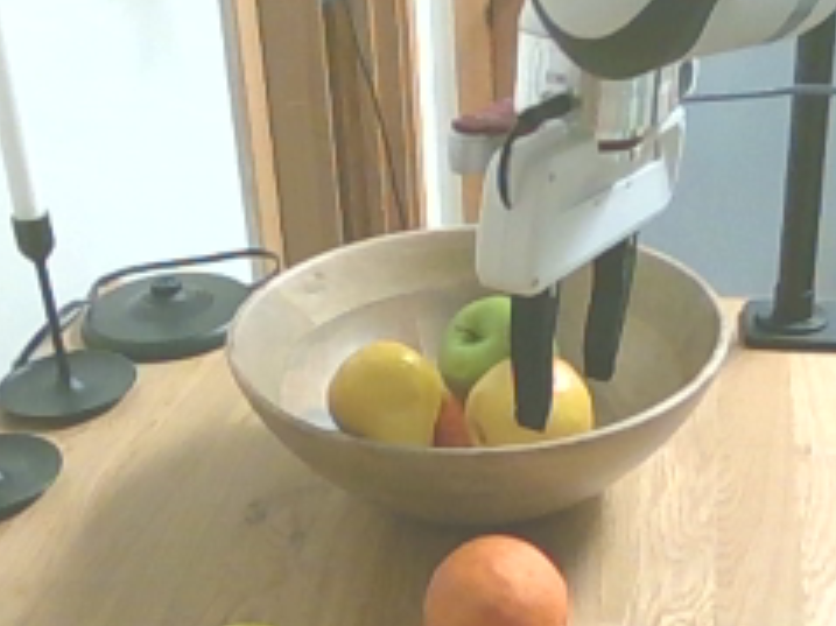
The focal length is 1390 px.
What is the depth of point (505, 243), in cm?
71.9
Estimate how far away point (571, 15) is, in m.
0.605
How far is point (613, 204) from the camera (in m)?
0.790
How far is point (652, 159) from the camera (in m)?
0.825
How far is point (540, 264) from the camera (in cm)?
72.5
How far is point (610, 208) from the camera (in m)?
0.787
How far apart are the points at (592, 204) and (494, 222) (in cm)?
7.5
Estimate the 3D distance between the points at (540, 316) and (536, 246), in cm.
6.3
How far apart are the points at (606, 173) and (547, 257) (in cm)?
8.0
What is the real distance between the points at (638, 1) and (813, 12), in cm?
12.5
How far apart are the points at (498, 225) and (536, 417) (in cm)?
13.9
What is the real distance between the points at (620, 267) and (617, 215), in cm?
5.4
